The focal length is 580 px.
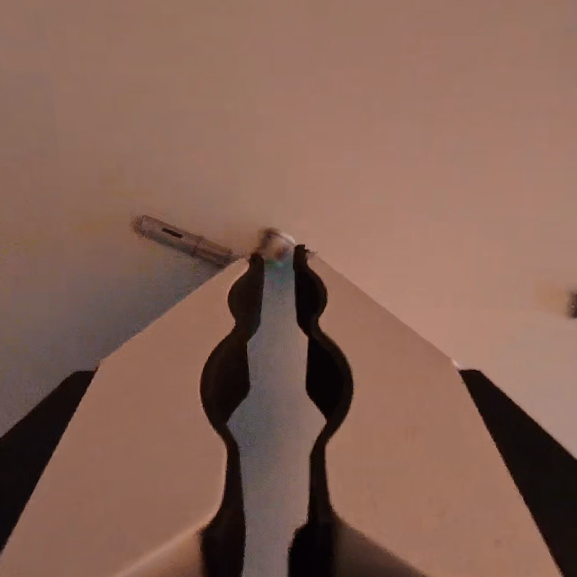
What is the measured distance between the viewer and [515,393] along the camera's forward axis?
173mm

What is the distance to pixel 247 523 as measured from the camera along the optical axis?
159 millimetres

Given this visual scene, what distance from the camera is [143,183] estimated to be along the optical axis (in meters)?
0.15

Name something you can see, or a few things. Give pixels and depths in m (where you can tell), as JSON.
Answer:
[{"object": "grey pin", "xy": [182, 238], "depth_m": 0.149}, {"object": "small grey bush", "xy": [276, 242]}]

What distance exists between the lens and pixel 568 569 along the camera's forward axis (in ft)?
0.21

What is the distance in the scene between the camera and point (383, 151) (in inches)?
6.38
